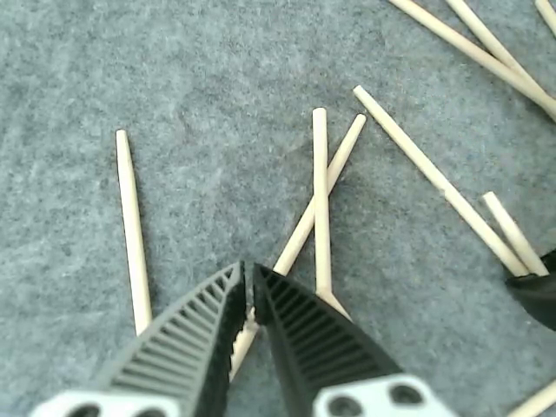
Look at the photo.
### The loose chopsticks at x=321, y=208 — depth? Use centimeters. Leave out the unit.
16.6

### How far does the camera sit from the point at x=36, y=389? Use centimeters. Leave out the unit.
15.1

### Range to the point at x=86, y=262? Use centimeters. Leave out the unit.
15.9

